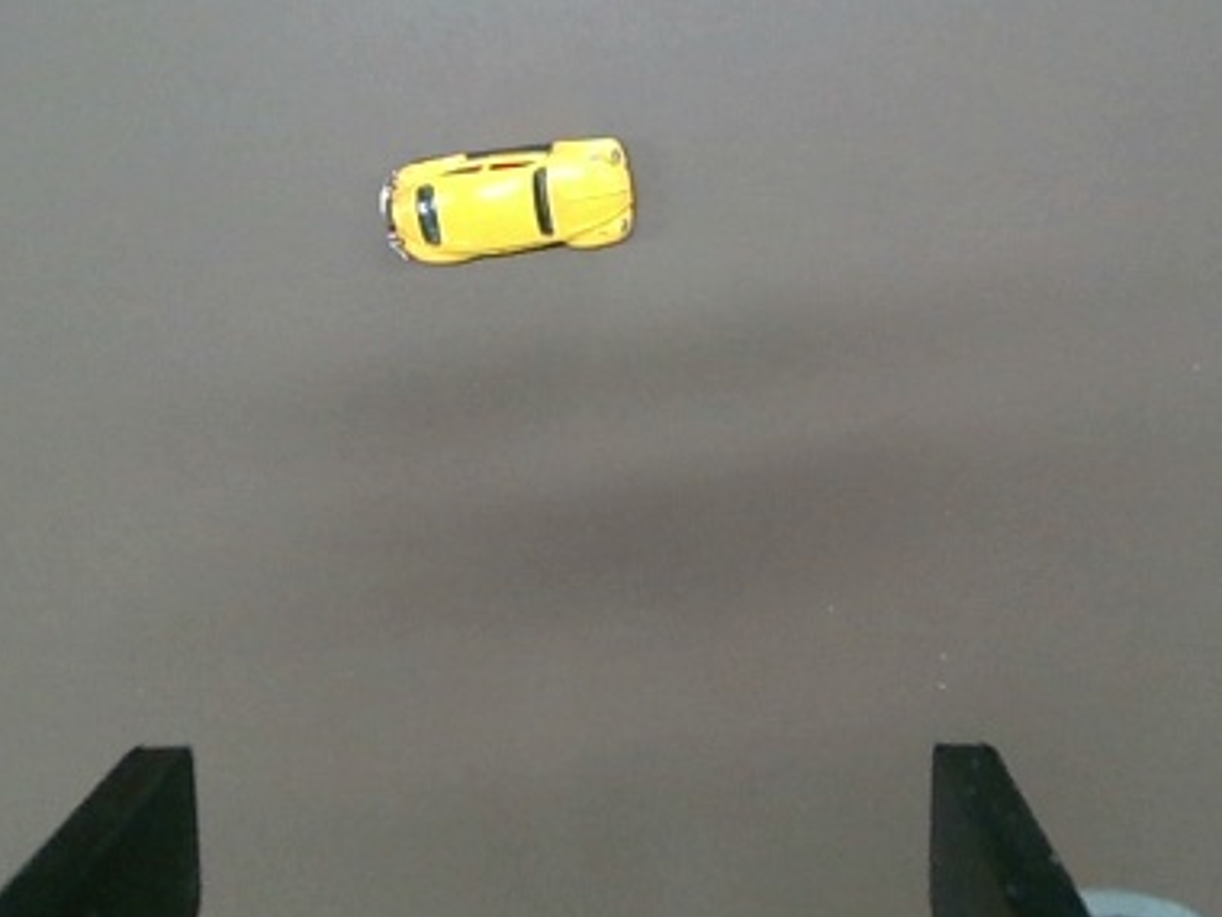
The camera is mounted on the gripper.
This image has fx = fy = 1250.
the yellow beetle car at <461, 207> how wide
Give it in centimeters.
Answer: 4.5
